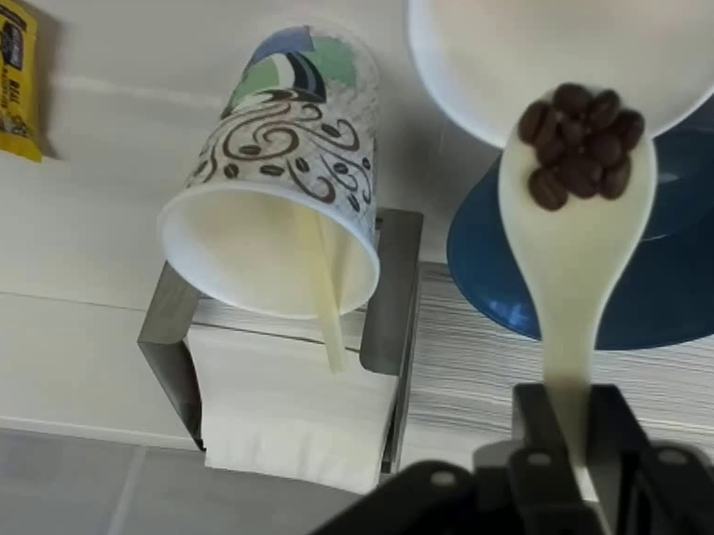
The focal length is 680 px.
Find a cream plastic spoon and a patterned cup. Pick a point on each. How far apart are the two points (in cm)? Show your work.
Cream plastic spoon: pixel (574, 243), depth: about 17.0 cm
Patterned cup: pixel (283, 161), depth: about 24.8 cm
Offset across the image: about 10.0 cm
Depth offset = 24.8 - 17.0 = 7.8 cm
Straight-line distance = sqrt(offset across the image^2 + depth offset^2) = sqrt(10.0^2 + 7.8^2) = 12.7 cm
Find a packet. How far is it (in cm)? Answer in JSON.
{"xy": [10, 94], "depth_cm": 34.5}
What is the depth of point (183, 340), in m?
0.366
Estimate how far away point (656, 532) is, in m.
0.118
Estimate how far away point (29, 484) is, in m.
0.467
